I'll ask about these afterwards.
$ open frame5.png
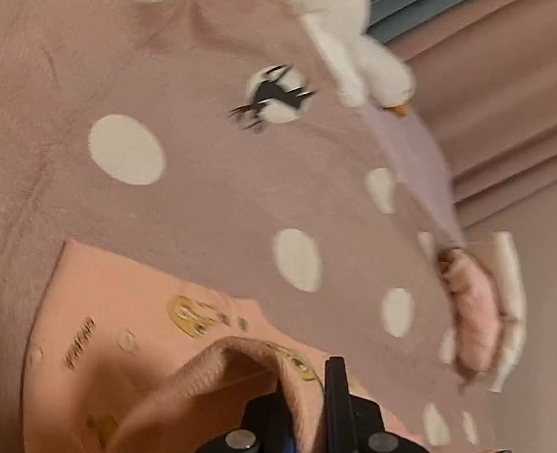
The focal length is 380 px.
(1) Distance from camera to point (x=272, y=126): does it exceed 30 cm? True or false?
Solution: true
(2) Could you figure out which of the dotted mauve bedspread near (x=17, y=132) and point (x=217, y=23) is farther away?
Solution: Point (x=217, y=23) is the more distant one.
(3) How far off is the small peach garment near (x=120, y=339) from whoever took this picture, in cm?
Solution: Maybe 19.8 cm.
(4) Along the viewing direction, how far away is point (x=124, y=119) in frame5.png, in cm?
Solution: Around 27.5 cm.
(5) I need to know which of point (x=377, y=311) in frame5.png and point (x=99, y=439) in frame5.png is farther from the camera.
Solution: Farther: point (x=377, y=311) in frame5.png
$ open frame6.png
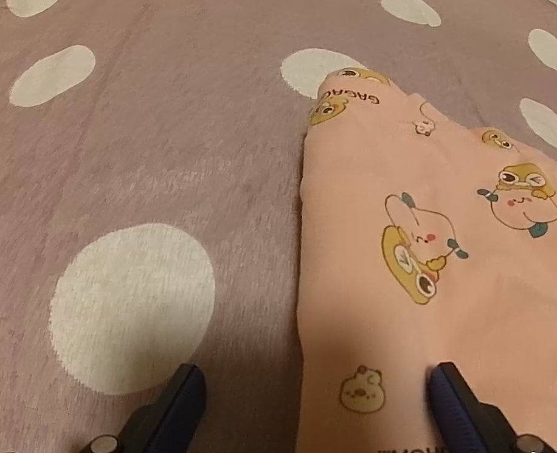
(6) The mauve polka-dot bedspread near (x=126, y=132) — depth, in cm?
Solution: Its depth is about 18.3 cm.
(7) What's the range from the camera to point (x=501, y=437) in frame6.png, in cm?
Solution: About 6.3 cm.
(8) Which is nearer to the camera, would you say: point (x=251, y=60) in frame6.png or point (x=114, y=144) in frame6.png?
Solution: Point (x=114, y=144) in frame6.png is in front.
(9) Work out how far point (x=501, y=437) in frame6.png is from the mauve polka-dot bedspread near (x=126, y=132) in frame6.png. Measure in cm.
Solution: I get 20.3 cm.
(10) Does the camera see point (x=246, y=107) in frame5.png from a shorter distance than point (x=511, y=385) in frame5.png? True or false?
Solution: true
